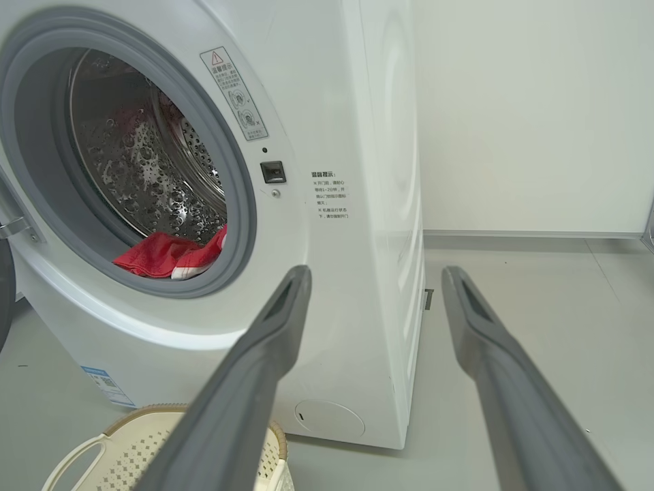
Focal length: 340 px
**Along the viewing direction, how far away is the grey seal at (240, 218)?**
35.8 centimeters

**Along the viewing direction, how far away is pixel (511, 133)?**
74.8 centimeters

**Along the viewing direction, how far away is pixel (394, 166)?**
38.2 centimeters

